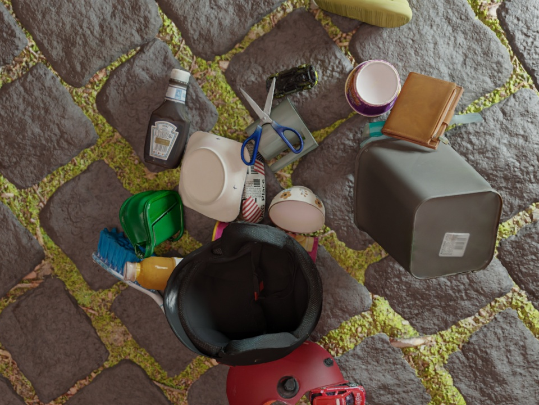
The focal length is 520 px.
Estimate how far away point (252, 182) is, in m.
0.987
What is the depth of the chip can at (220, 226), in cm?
104.3
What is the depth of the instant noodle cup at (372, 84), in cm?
98.2
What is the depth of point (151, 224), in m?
0.987
